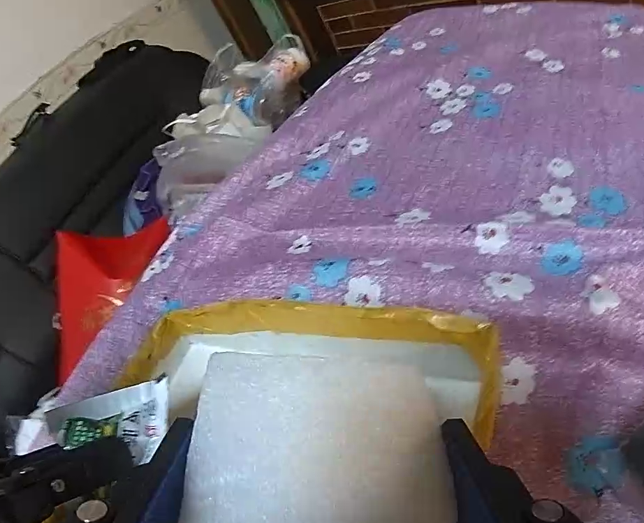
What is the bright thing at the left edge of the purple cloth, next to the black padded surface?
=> A shiny red bag or packet
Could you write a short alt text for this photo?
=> A gripper holds a white block above a yellow-edged box beside a purple floral cloth.
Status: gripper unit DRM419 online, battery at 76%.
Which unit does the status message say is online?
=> DRM419
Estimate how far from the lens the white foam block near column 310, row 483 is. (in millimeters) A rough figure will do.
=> approx. 94mm
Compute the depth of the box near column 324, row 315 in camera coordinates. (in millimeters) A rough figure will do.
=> approx. 174mm
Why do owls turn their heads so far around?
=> Their eyes are fixed in their sockets, so they turn their heads to look in other directions.
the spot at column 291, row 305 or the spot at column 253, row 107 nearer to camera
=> the spot at column 291, row 305
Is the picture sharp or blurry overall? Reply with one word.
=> Blurry
